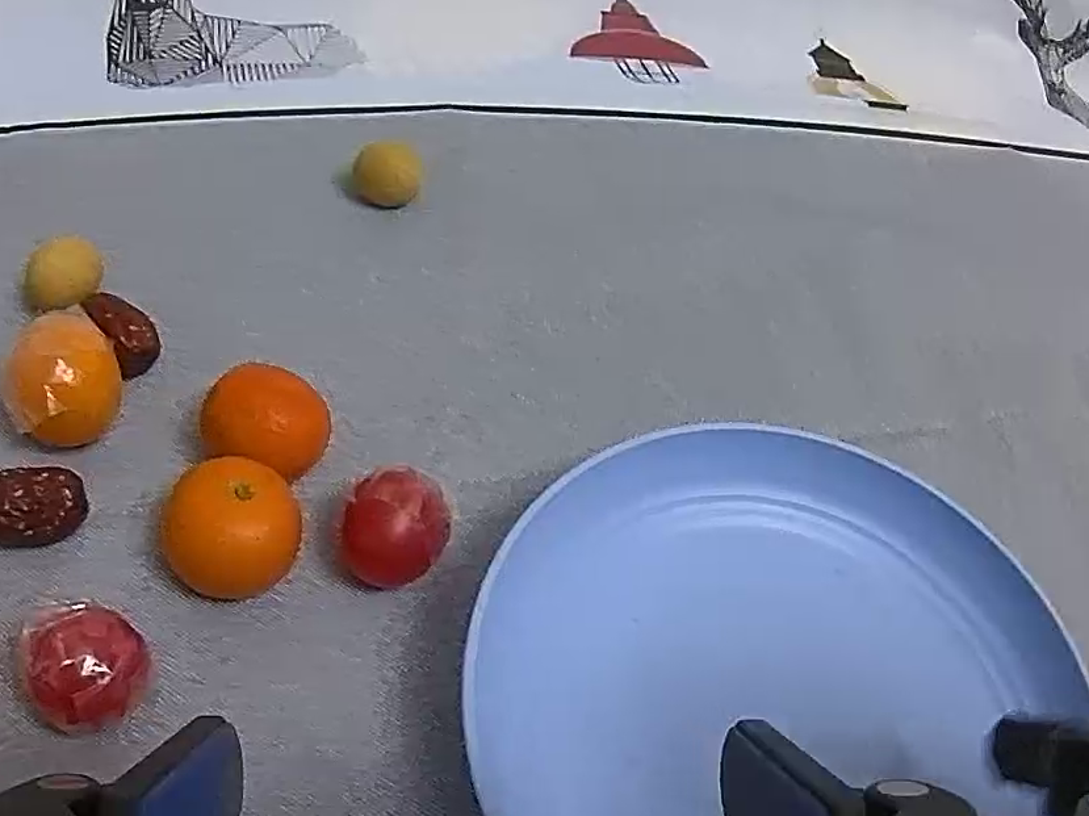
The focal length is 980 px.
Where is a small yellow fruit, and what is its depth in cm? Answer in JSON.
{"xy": [67, 271], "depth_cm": 29.9}
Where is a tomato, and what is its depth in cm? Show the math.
Pixel: (396, 519)
Edge pixels: (366, 583), (421, 473)
Size in pixels = √((421 - 366)² + (583 - 473)²) = 123 px
True size ≈ 3.4 cm
Distance = focal length · true size / size in pixels = 980 · 3.4 / 123 = 27.1 cm
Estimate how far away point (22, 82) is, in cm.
39.0
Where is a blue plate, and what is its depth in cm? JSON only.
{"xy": [702, 578], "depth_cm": 28.8}
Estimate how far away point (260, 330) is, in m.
0.33
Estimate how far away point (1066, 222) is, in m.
0.49
